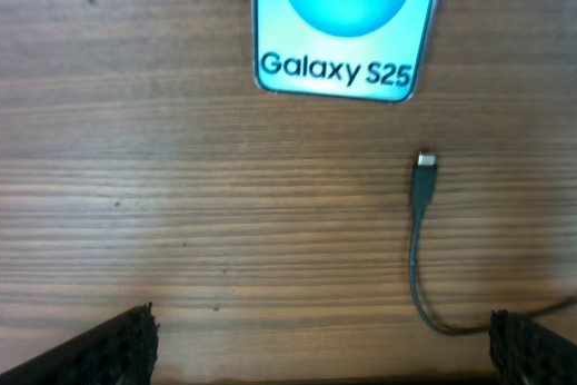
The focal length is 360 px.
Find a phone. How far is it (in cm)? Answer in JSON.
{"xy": [341, 50], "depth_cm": 14.6}
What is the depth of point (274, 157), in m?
0.18
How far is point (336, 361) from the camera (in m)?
0.29
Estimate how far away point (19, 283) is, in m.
0.23
